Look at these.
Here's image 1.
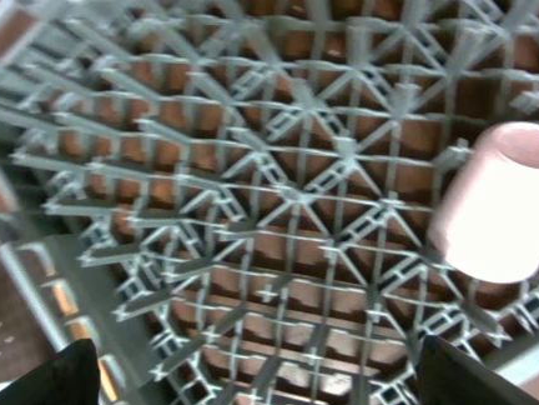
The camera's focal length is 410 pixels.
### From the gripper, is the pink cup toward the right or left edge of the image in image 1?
Right

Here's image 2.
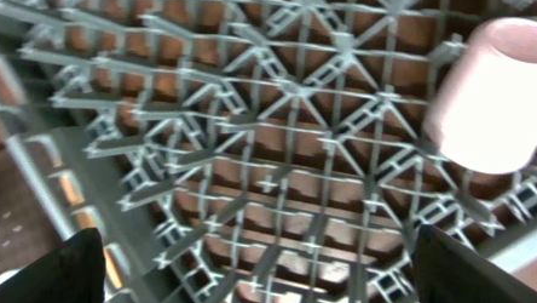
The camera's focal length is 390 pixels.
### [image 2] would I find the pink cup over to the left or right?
Right

